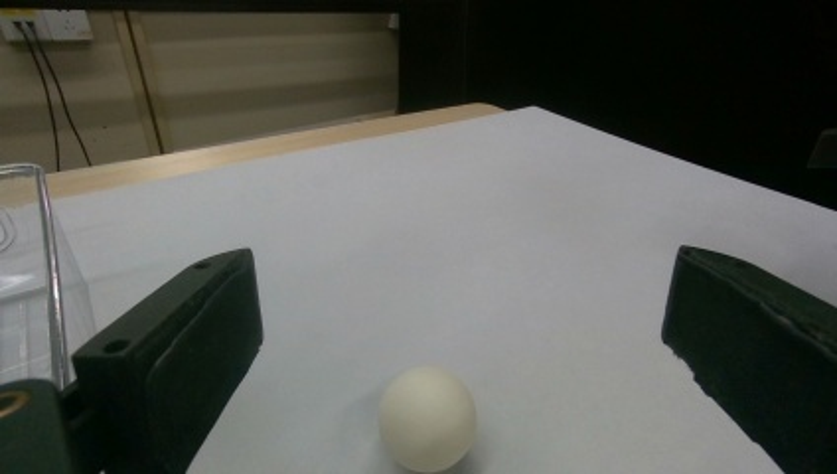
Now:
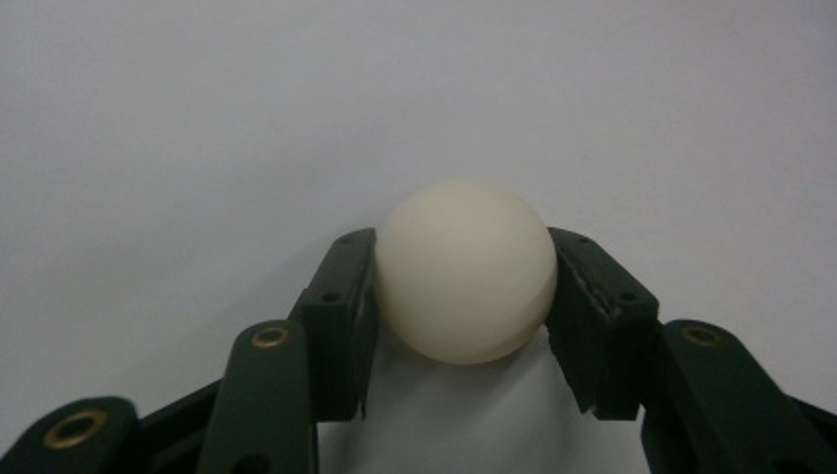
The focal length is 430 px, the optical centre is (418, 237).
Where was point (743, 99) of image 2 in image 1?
[612, 315]
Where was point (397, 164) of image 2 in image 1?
[391, 364]
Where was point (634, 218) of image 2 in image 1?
[538, 395]
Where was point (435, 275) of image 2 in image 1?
[408, 424]
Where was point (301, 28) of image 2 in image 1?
[333, 279]
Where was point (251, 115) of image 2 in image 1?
[303, 335]
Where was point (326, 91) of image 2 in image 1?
[348, 319]
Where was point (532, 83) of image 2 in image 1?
[475, 310]
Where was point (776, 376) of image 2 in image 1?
out of view
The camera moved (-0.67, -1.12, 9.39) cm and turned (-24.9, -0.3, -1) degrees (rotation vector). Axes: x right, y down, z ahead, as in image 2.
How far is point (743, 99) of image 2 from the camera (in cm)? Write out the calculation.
Match in image 1: (612, 315)
Lens distortion: small
Corrected for the turn = (612, 315) rotated by (24.9, 0.3, 1) degrees = (618, 128)
Disparity in x = 618 − 743 = -125 px
Pixels from centre = 618 − 418 = 200 px
Depth = (focal length × move right − pixels from centre × move ahead) / disparity = (430 × (-0.67) − 200 × 9.39) / (-125) = (-288.1 − 1878) / (-125) = -2166.1 / (-125) = 17.3 cm
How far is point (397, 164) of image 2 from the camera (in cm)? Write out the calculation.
Match in image 1: (391, 364)
Lens distortion: small
Corrected for the turn = (391, 364) rotated by (24.9, 0.3, 1) degrees = (394, 173)
Disparity in y = 173 − 164 = 9 px, too small to triangulate
Depth ≈ 13.5 cm
